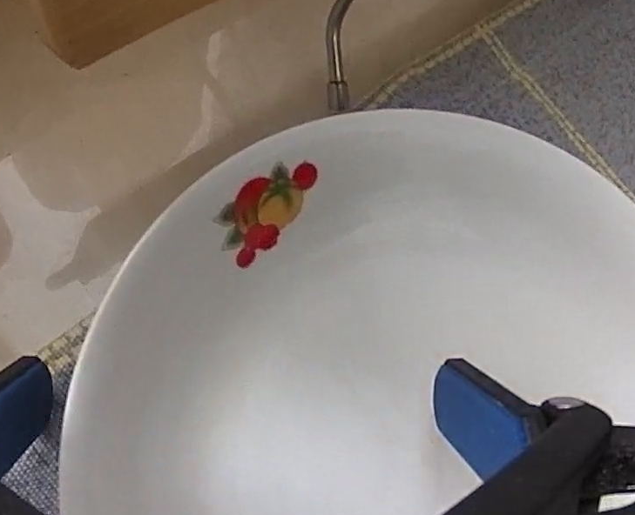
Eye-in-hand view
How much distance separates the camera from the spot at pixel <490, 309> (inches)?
Its depth is about 7.4 inches.
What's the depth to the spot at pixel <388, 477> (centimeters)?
The camera is 16.8 centimeters from the spot at pixel <388, 477>.
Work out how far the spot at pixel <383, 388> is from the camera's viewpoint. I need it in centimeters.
Close to 17.5 centimeters.
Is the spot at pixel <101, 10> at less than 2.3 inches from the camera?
No
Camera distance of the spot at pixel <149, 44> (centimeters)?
It's about 20.6 centimeters away.
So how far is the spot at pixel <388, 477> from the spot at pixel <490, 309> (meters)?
Roughly 0.057 meters.
